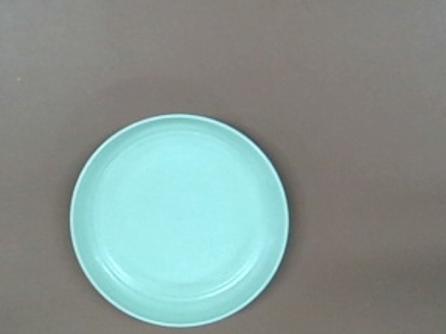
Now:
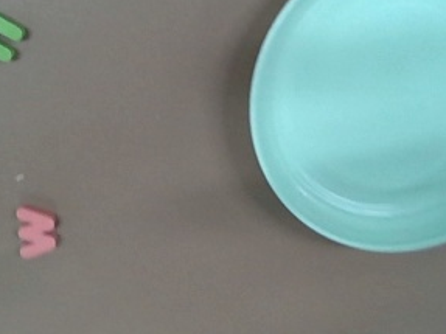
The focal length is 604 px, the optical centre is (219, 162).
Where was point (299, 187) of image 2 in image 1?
[109, 274]
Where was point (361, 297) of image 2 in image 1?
out of view
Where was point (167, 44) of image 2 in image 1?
[27, 170]
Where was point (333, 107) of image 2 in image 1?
[134, 221]
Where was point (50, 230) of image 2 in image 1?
out of view
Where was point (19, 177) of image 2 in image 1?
out of view
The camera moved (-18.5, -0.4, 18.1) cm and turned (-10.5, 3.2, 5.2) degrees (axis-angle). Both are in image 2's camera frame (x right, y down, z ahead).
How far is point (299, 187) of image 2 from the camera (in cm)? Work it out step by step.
Same point in image 1: (109, 274)
Lens distortion: small
With the camera's turn undone = (109, 274) rotated by (10.5, -3.2, -5.2) degrees = (82, 174)
Parallax in x = 82 - 299 = -217 px
Pixels from centre = 82 - 219 = -137 px
Depth = (focal length * move right - pixels from centre * move ahead) / parallax = (604 * (-18.5) - (-137) * 18.1) / (-217) = (-11174 - (-2479.7)) / (-217) = -8694.3 / (-217) = 40.1 cm
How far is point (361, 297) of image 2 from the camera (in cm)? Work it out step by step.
Same point in image 1: out of view, so can't triangulate
Depth by eye: about 44.0 cm
